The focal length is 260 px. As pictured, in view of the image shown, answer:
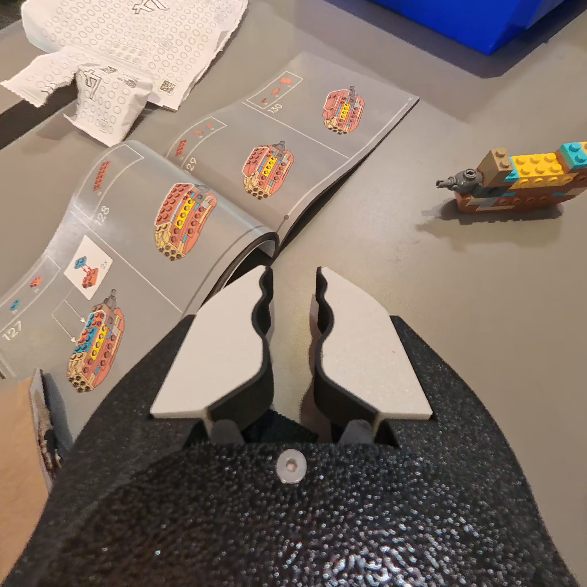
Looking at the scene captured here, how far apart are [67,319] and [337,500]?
19.4cm

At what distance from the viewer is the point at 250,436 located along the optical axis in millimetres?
137

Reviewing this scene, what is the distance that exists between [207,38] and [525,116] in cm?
29.5

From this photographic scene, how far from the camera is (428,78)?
0.742 feet

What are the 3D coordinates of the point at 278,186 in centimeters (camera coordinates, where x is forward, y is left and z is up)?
(17.6, 1.0, 7.4)

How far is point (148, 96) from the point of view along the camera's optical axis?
8.91 inches

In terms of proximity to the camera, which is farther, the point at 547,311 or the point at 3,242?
the point at 3,242

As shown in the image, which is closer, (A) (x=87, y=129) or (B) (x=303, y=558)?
(B) (x=303, y=558)

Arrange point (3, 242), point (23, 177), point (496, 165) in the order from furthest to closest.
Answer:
1. point (23, 177)
2. point (3, 242)
3. point (496, 165)

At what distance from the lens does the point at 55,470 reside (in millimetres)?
125

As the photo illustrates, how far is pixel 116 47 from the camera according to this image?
24.4 centimetres

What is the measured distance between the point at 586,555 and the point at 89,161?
0.39 m

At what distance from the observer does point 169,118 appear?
0.761ft

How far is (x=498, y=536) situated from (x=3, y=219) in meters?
0.32

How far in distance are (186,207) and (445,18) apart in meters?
0.30

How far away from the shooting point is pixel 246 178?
0.596 feet

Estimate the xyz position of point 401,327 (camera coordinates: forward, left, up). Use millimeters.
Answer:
(88, -37, -12)

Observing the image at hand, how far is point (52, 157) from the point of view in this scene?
0.736ft

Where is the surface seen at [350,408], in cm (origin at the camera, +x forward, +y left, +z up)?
(6.6, -1.5, -3.0)

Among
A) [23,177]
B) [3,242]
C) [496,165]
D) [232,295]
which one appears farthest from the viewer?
[23,177]

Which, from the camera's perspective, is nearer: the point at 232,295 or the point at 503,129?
the point at 232,295

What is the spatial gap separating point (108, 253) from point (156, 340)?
65mm

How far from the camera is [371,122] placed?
21.0 centimetres
